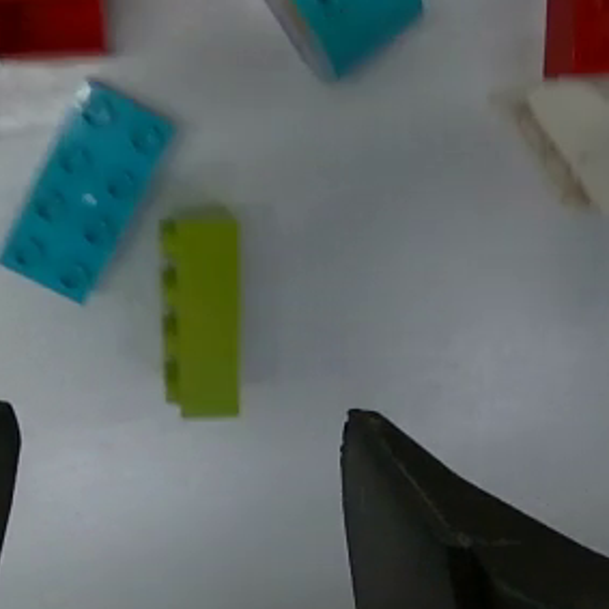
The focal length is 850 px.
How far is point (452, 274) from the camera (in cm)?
30.3
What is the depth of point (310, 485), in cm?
31.9
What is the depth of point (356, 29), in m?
0.243
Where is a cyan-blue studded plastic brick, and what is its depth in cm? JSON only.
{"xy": [85, 199], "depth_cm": 26.7}
